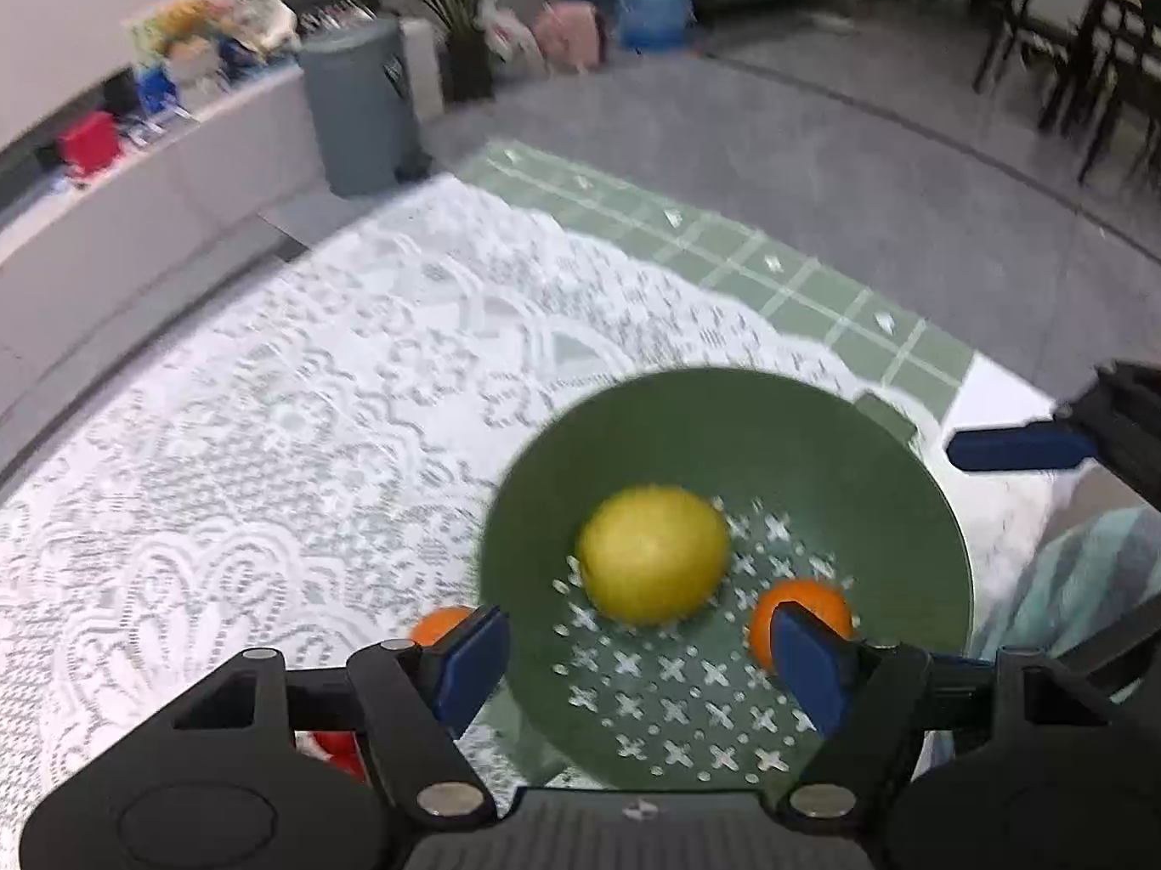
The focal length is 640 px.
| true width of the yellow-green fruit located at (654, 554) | 6.9 cm |
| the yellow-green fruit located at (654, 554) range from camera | 26.2 cm |
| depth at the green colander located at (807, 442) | 29.8 cm |
